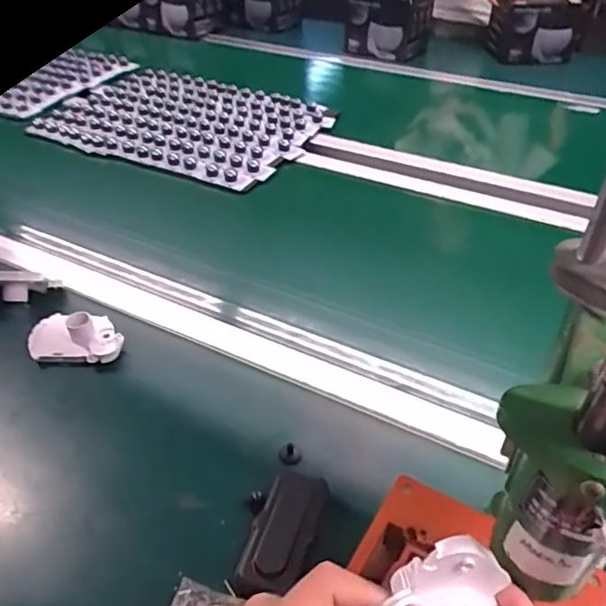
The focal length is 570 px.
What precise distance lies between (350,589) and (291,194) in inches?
28.84

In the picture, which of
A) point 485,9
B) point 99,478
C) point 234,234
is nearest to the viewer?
point 99,478

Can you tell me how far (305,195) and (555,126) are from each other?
893 millimetres

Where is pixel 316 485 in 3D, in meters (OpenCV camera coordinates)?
(0.011, 0.155, 0.482)

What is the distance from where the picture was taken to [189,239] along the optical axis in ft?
3.554

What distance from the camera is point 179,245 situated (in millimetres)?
1110

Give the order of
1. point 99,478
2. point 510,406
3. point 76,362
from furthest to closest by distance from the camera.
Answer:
point 76,362
point 99,478
point 510,406

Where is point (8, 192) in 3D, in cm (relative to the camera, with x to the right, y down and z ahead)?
(-57.8, -21.7, 111.4)

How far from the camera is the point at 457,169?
0.956 m

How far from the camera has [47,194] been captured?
1.039 metres

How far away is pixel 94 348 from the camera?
0.604 m

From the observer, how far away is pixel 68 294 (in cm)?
67.9

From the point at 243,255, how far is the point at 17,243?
44.4 centimetres

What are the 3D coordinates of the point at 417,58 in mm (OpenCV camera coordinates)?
(263, -563, 1307)

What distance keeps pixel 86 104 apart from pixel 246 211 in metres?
0.360

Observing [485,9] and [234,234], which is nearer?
[234,234]

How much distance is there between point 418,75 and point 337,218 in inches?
22.38

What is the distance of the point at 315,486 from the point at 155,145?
66.8 cm

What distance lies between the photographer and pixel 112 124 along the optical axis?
3.188 ft

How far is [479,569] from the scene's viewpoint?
24.6 cm

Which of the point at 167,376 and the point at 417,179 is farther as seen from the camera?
the point at 417,179

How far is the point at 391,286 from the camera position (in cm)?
111.5
